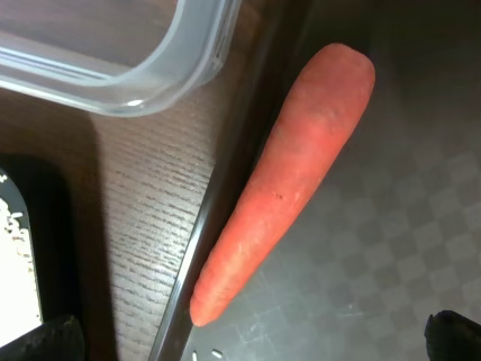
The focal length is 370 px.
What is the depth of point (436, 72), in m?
0.158
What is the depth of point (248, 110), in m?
0.167
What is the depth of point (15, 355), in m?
0.068
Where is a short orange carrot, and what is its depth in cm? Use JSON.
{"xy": [328, 96], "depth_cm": 13.5}
